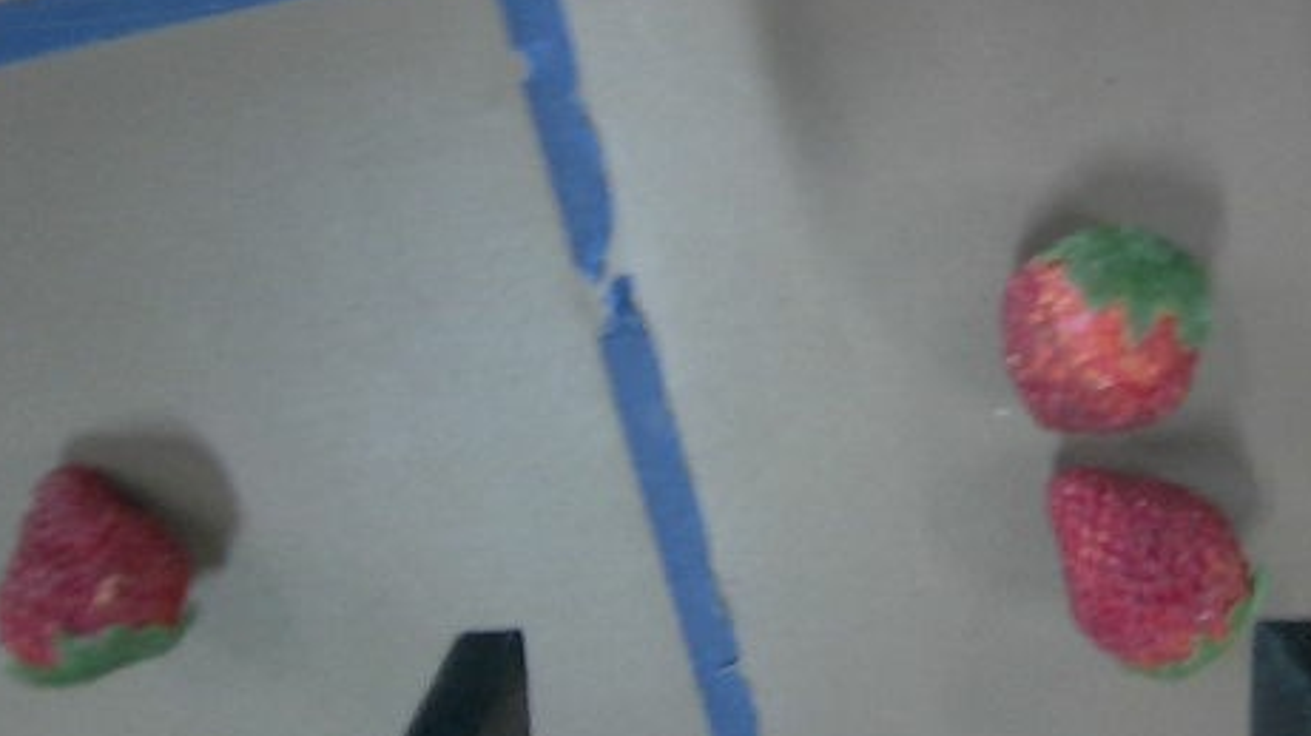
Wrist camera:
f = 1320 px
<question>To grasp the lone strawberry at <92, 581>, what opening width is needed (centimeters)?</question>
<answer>3.1</answer>
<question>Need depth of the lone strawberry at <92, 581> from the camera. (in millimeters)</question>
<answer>219</answer>
